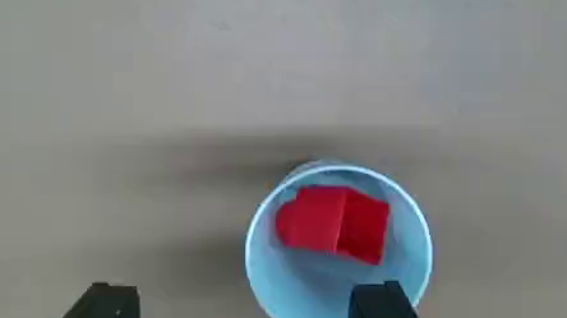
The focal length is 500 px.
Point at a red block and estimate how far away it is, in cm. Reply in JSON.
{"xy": [331, 219], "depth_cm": 23.0}
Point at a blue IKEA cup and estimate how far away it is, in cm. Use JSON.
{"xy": [303, 286], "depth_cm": 24.3}
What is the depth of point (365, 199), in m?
0.234
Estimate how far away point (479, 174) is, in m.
0.279
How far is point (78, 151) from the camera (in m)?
0.281
